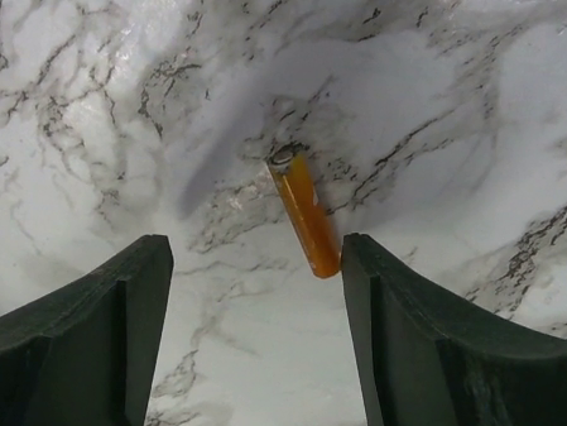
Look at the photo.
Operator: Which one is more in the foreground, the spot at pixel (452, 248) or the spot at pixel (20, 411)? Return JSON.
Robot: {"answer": "spot at pixel (20, 411)"}
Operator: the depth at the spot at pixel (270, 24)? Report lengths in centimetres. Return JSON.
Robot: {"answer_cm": 13}
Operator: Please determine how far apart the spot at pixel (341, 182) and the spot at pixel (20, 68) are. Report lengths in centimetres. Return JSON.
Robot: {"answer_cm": 10}
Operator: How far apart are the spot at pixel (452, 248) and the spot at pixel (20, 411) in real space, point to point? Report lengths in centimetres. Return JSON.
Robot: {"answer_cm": 13}
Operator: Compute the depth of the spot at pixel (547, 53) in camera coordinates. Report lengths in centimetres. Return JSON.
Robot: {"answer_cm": 12}
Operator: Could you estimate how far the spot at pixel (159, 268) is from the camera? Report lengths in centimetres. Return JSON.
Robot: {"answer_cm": 13}
